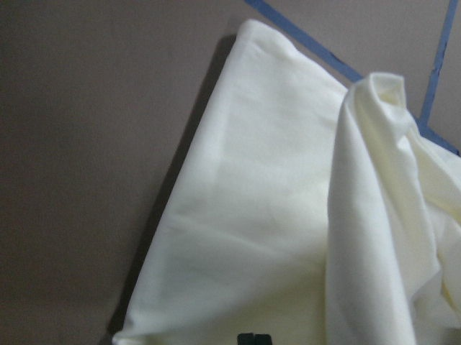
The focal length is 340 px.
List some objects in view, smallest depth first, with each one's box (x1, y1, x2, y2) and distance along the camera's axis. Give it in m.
blue tape: [245, 0, 362, 82]; 0.222 m
blue tape: [419, 0, 458, 128]; 0.291 m

